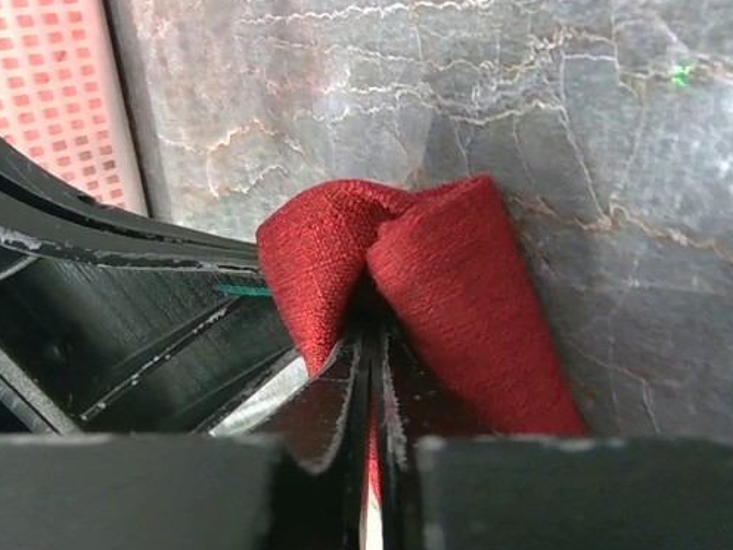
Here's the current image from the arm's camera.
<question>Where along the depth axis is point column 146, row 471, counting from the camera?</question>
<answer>Somewhere near 0.034m.</answer>
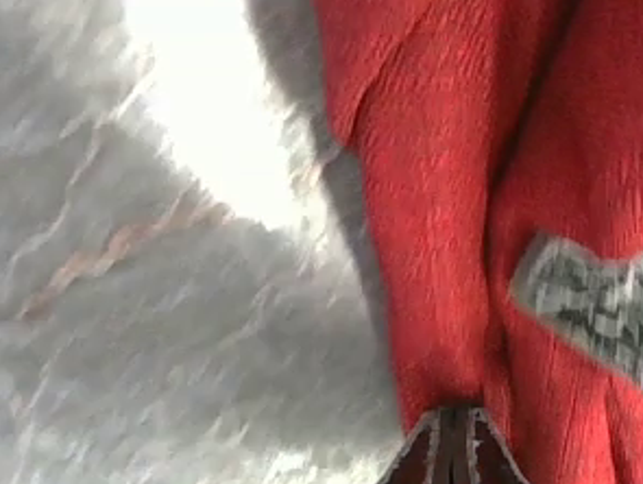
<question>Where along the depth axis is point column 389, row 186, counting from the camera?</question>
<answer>Somewhere near 0.121m.</answer>
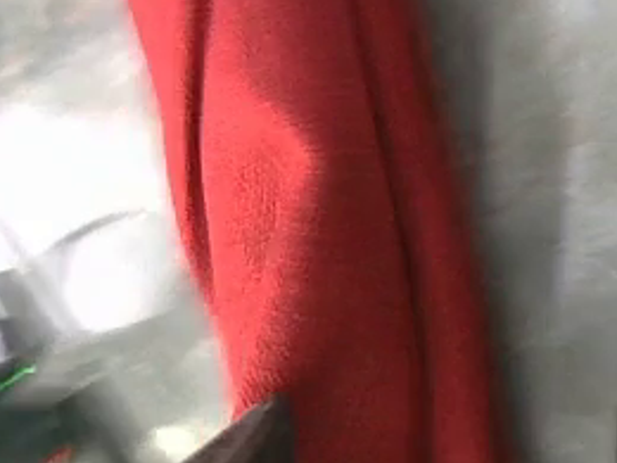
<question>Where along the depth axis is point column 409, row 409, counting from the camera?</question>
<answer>Somewhere near 0.162m.</answer>
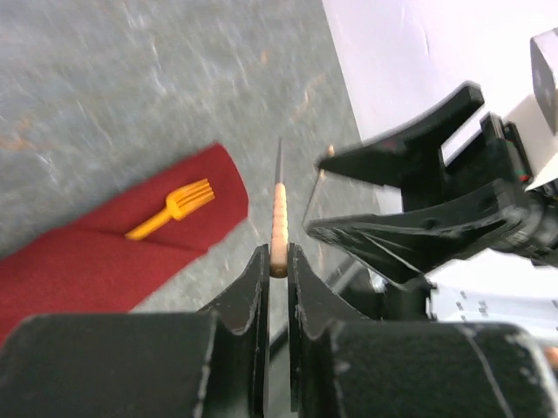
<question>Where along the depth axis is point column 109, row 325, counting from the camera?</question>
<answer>Somewhere near 0.034m.</answer>
